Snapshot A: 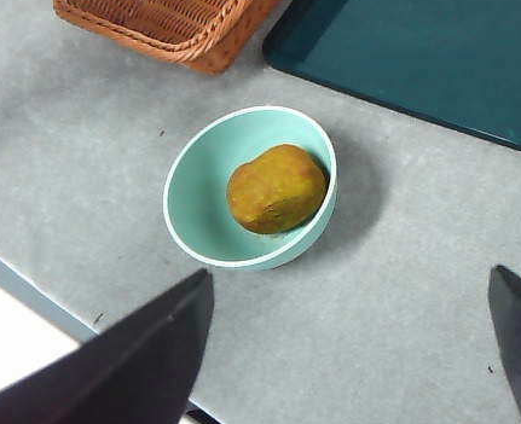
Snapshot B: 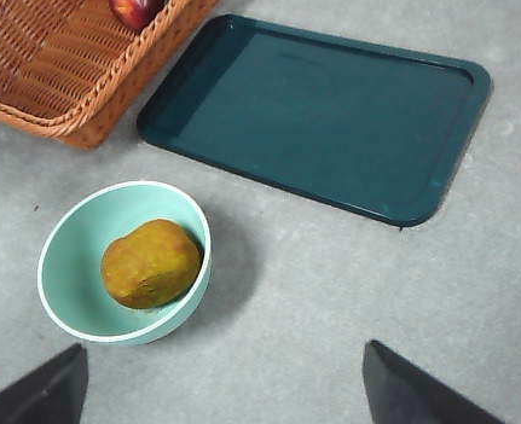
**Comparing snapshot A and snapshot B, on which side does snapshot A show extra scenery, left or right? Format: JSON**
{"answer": "left"}

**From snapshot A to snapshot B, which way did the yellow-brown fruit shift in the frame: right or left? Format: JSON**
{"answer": "left"}

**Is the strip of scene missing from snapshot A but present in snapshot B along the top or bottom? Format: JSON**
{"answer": "top"}

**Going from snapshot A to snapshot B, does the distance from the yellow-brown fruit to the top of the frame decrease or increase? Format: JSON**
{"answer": "increase"}

